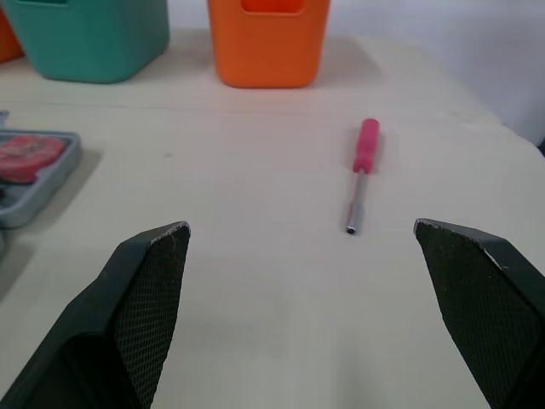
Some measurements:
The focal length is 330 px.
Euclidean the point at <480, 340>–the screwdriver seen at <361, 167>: 0.249 metres
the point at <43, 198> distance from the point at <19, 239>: 0.039 metres
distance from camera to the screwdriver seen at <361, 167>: 0.308 metres
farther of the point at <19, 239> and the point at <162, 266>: the point at <19, 239>
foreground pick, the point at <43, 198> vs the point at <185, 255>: the point at <185, 255>
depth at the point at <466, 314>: 0.076 metres
